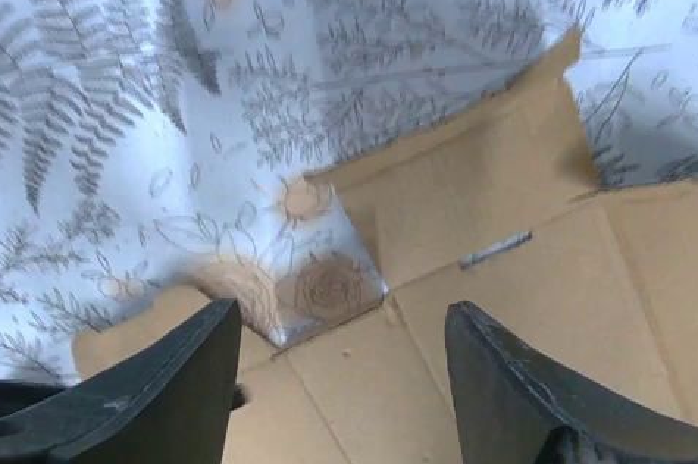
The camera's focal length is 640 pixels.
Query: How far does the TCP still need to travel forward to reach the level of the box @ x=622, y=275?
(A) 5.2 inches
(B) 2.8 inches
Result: (B)
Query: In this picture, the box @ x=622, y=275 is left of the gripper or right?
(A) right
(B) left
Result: (A)
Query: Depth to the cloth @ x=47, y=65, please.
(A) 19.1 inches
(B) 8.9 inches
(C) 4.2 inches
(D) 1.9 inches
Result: (B)
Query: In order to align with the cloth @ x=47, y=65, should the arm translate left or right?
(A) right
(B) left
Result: (B)
